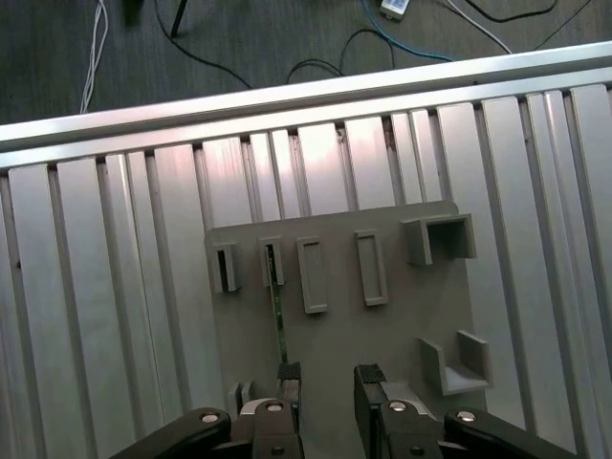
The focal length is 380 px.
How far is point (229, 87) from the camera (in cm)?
115.3
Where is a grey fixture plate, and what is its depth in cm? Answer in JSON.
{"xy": [424, 303], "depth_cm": 30.5}
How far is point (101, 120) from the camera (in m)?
0.308
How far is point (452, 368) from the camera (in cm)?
29.5
